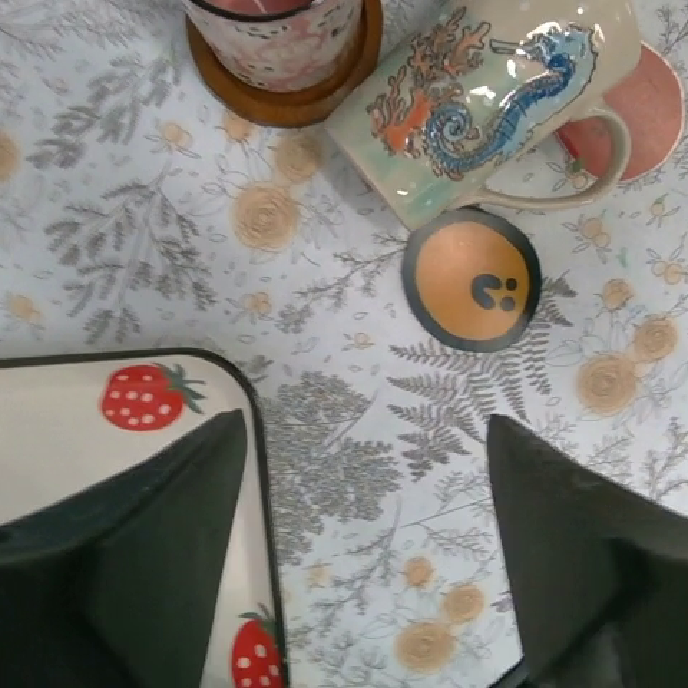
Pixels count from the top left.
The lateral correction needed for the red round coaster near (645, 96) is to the right.
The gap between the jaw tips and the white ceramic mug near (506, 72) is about 204 mm.
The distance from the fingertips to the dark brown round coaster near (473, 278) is 246 mm.
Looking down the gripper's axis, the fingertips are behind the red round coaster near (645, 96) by 269 mm.
